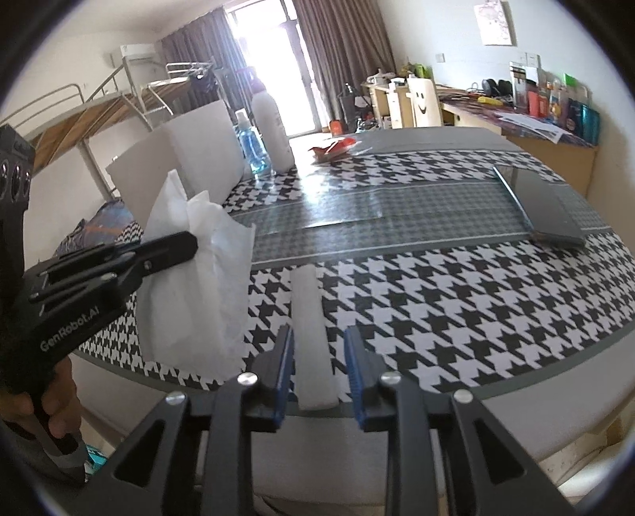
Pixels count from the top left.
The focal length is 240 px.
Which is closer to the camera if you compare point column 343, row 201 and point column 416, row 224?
point column 416, row 224
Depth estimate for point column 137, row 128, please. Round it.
213 centimeters
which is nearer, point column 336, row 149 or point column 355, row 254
point column 355, row 254
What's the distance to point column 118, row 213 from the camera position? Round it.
107 centimeters
